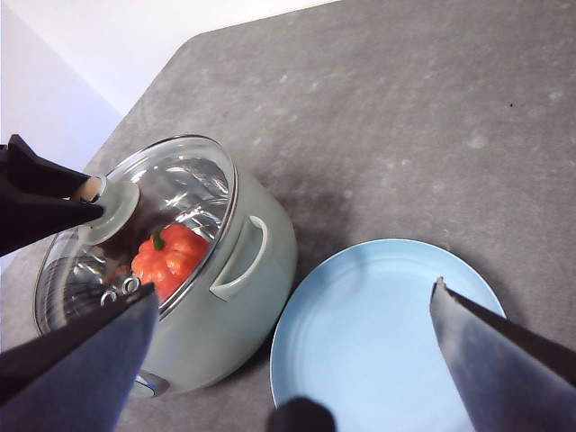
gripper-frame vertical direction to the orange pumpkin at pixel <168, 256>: down
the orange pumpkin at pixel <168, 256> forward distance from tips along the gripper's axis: 24.4 cm
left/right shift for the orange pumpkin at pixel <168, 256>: left: 12.4 cm
